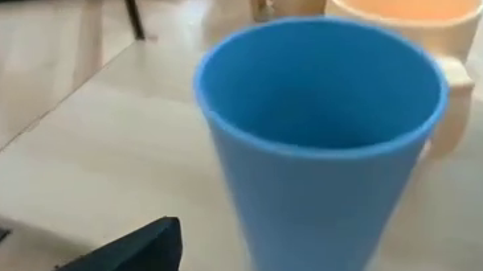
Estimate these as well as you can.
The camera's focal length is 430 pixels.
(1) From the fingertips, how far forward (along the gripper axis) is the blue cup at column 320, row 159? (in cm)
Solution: 1.6 centimeters
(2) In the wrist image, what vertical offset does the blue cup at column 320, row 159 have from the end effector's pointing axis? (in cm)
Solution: up 1.4 centimeters
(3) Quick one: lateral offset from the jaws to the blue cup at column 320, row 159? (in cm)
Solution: left 0.4 centimeters
